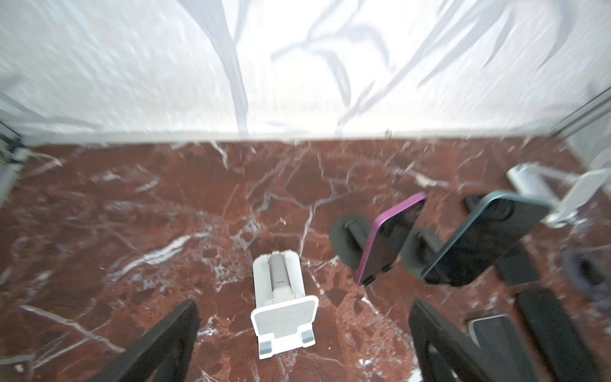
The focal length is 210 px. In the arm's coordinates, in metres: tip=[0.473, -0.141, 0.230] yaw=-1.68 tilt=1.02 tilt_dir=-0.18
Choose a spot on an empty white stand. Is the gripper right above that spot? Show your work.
Empty white stand: pixel (281, 317)
Where the gripper would land: (285, 323)
Error right in the image: about -0.005 m
Error up in the image: about 0.005 m
Image right, in the arm's axes = (cos(yaw), sin(yaw)) = (cos(-1.68), sin(-1.68)) = (-0.109, -0.994)
Image up, in the arm's axes = (-sin(yaw), cos(yaw)) = (0.994, -0.109)
Move = error right * image right + error up * image up = -0.005 * (-0.109, -0.994) + 0.005 * (0.994, -0.109) = (0.006, 0.004) m
Target = tip + move = (0.473, -0.141) + (0.006, 0.004) = (0.479, -0.137) m
Length of the move = sqrt(0.006^2 + 0.004^2) = 0.007 m
Lined up (within 0.02 m)? 0.007 < 0.02, so yes
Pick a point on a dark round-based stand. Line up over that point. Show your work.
Dark round-based stand: pixel (347, 238)
Where the gripper would land: (285, 323)
Error right in the image: about 0.096 m
Error up in the image: about 0.111 m
Image right, in the arm's axes = (cos(yaw), sin(yaw)) = (cos(-1.68), sin(-1.68)) = (-0.109, -0.994)
Image up, in the arm's axes = (-sin(yaw), cos(yaw)) = (0.994, -0.109)
Move = error right * image right + error up * image up = 0.096 * (-0.109, -0.994) + 0.111 * (0.994, -0.109) = (0.100, -0.108) m
Target = tip + move = (0.473, -0.141) + (0.100, -0.108) = (0.573, -0.249) m
Length of the move = sqrt(0.100^2 + (-0.108)^2) = 0.147 m
Lined up already (within 0.02 m)? 0.147 >= 0.02, so no
